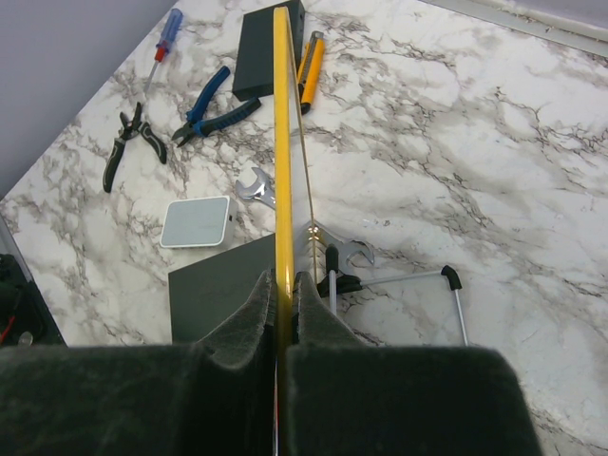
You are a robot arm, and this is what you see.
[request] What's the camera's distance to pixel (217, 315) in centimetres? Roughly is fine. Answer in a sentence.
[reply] It's roughly 43cm from the lens.
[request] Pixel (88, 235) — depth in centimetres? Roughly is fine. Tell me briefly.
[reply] Looks like 60cm.
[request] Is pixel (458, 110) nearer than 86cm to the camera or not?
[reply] yes
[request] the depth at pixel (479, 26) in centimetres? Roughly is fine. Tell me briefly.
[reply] Approximately 47cm.
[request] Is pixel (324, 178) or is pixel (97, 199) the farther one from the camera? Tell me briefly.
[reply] Pixel (97, 199), I'd say.
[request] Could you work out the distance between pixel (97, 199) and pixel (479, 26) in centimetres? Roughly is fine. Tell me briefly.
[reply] Approximately 63cm.
